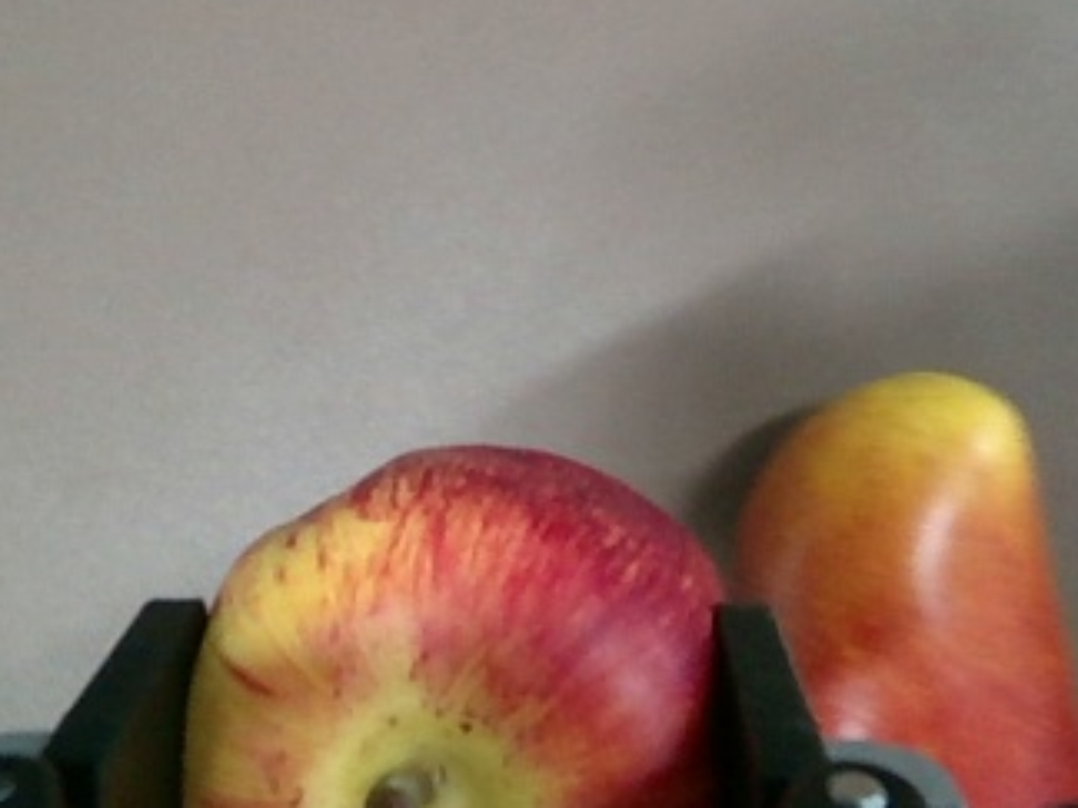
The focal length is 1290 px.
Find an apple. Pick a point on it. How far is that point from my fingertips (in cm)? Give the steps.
Where the fingertips would meet: at (455, 704), depth ≈ 16.4 cm
Apple: at (454, 783), depth ≈ 13.3 cm
Forward = object depth - fingertip depth = 13.3 - 16.4 = -3.1 cm
Right of the fingertips ≈ 0.2 cm
Down from the fingertips ≈ -0.4 cm
Straight-line distance = √(forward² + right² + down²) = √((-3.1)² + 0.2² + (-0.4)²) = 3.1 cm
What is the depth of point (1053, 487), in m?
0.28
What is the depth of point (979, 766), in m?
0.23
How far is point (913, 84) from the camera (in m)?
0.29
